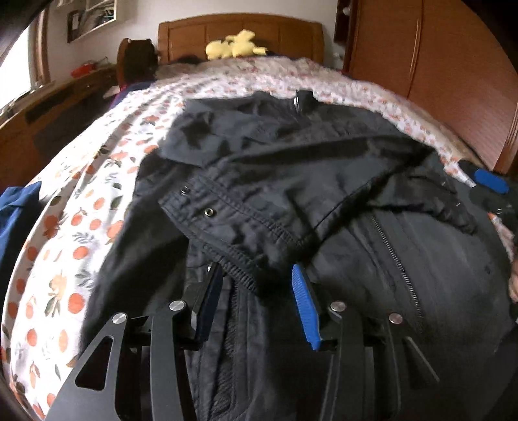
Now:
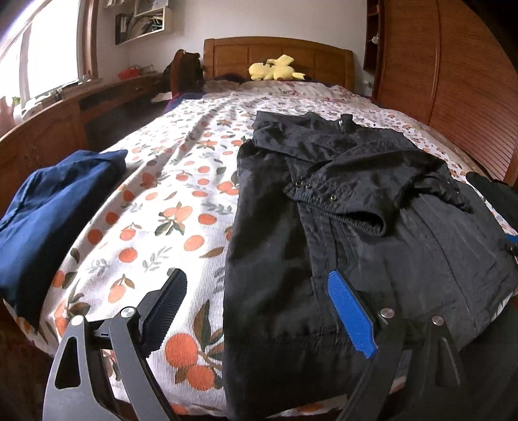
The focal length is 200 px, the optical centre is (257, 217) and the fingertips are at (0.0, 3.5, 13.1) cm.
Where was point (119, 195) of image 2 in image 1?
[25, 254]
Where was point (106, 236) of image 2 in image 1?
[19, 310]
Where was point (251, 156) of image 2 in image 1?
[150, 175]
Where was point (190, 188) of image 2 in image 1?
[77, 240]
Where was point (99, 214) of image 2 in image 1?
[11, 283]
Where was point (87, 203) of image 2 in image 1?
[4, 268]
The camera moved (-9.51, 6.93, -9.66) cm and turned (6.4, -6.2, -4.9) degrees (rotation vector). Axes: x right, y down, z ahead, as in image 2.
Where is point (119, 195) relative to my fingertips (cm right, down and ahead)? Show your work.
In image 1: (25, 254)
Lens distortion: too large to triangulate
Depth by eye ~ 23.7 cm
Right of the camera ~ -19.9 cm
Down from the camera ~ -3.2 cm
Offset = (right, down, depth) - fingertips = (-19.9, -3.2, 23.7) - (0.0, 3.5, 13.1) = (-19.9, -6.7, 10.6) cm
Would the fingertips close on that exact spot? no
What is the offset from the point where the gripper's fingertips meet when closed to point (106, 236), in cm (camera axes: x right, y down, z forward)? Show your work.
In image 1: (19, 310)
Lens distortion: too large to triangulate
Depth by eye ~ 18.5 cm
Right of the camera ~ -17.8 cm
Down from the camera ~ 2.2 cm
Offset = (right, down, depth) - fingertips = (-17.8, 2.2, 18.5) - (0.0, 3.5, 13.1) = (-17.8, -1.3, 5.4) cm
Would the fingertips close on that exact spot? no
